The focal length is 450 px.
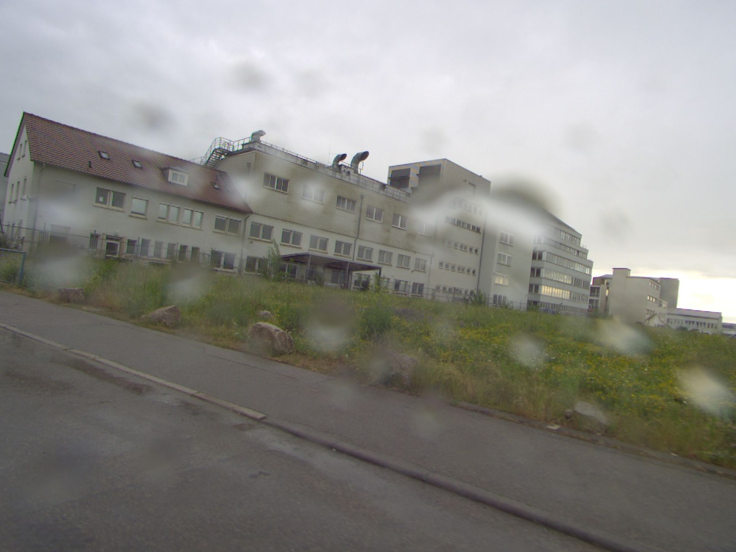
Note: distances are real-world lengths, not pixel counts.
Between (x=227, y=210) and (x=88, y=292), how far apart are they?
30361mm

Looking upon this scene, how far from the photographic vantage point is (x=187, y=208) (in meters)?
40.1

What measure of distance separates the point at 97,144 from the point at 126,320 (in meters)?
34.6

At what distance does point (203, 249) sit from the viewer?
4123 cm

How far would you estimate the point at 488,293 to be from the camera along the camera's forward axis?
70.6m

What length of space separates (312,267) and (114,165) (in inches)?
785

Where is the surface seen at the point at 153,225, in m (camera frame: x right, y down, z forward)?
(-17.38, -3.91, 38.33)

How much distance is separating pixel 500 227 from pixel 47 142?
188ft

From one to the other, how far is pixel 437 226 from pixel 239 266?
99.1 ft

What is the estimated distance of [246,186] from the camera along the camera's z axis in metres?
44.7

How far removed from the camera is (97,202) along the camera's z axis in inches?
1408

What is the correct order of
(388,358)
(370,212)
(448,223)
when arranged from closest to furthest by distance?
1. (388,358)
2. (370,212)
3. (448,223)

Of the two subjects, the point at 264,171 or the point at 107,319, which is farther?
the point at 264,171

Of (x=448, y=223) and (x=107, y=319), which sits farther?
(x=448, y=223)

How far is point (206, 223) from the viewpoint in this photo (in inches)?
1626

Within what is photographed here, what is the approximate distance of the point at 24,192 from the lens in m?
35.3

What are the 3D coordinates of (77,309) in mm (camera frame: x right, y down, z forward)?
(-7235, 817, 11837)

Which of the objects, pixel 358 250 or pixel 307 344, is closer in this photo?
pixel 307 344

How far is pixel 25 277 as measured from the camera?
49.2ft

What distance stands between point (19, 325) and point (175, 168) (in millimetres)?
34447

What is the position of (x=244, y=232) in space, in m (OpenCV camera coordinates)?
(-11.56, -3.91, 43.76)

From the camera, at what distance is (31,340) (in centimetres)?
783

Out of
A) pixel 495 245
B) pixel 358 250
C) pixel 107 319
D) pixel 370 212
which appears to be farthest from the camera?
pixel 495 245
